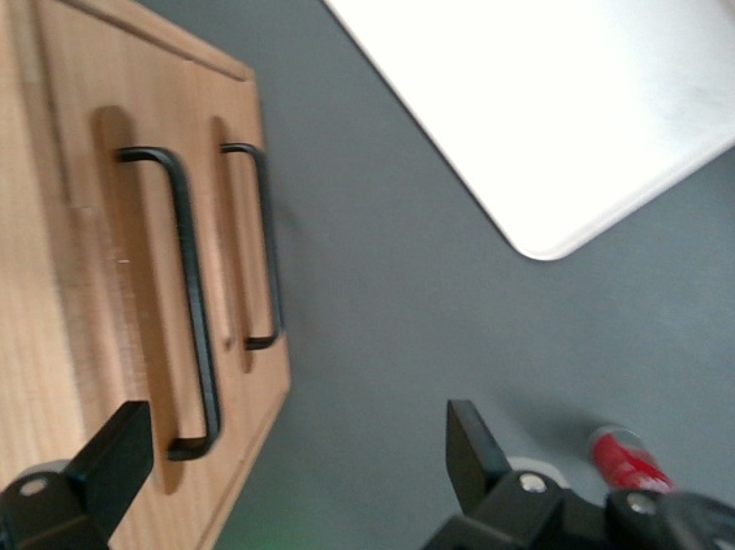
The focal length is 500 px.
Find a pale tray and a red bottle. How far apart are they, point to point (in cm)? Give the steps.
Pale tray: pixel (528, 55), depth ≈ 46.3 cm
Red bottle: pixel (625, 459), depth ≈ 47.0 cm
Gap in the image plane ≈ 39.2 cm
Depth gap = 47.0 - 46.3 = 0.7 cm
Straight-line distance = √(gap in the image plane² + depth gap²) = √(39.2² + 0.7²) = 39.2 cm
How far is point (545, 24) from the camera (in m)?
0.456
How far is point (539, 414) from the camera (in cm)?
52.4
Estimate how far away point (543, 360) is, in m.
0.513
